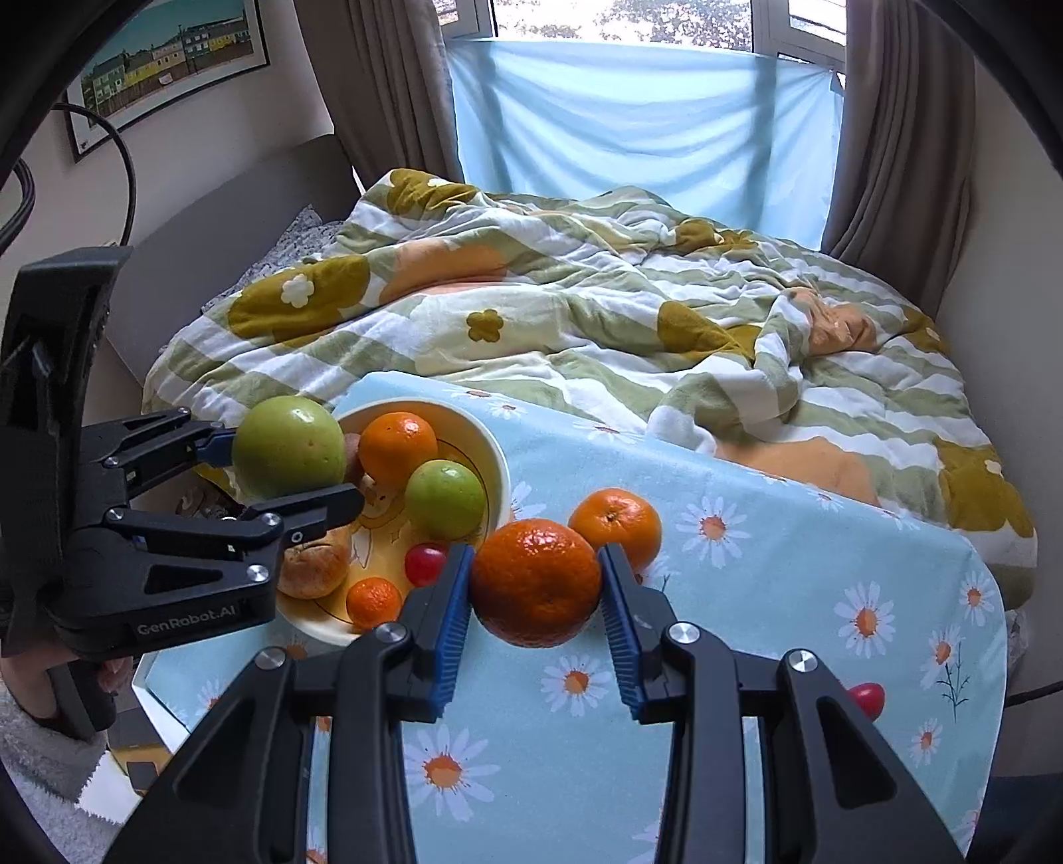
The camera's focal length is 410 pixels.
Toward the bowl located at (491, 445), the small mandarin must move in the image in this vertical direction: up.
compared to the small mandarin, the orange located at (535, 582) is more to the right in this shot.
Measured against the orange located at (535, 582), the light blue daisy cloth located at (763, 585) falls to the right in the image.
versus the orange located at (535, 582), the light blue daisy cloth located at (763, 585) in camera depth: farther
Horizontal move in the image needed to bring the red fruit located at (425, 564) to the light blue daisy cloth located at (763, 585): right.
In this photo, the way the light blue daisy cloth located at (763, 585) must go, left or right, to reach the bowl located at (491, 445) is left.
The way the light blue daisy cloth located at (763, 585) must go, vertically in the frame, to land at the bowl located at (491, 445) is up.
Pushing the orange located at (535, 582) to the red fruit located at (425, 564) moves it, in depth from the camera, farther
